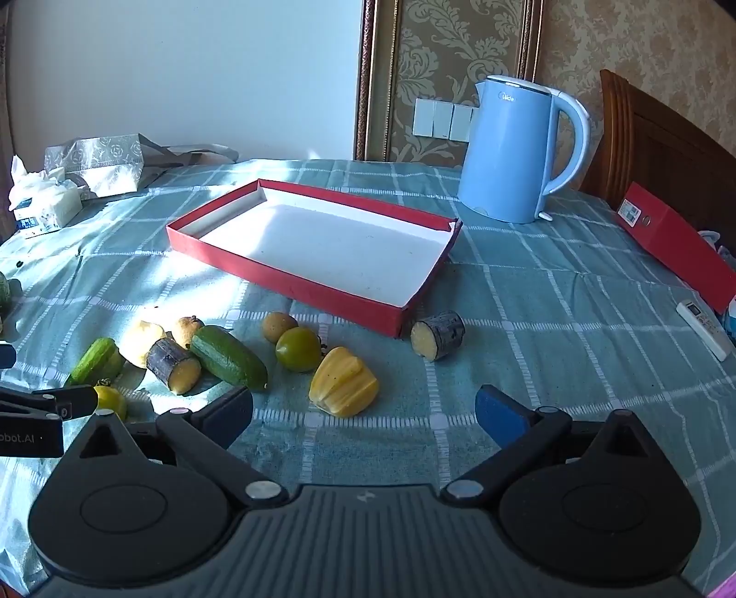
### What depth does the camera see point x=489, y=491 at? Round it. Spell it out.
five centimetres

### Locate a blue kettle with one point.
x=514, y=152

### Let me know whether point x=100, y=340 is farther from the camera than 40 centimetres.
nope

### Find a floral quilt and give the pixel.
no floral quilt in view

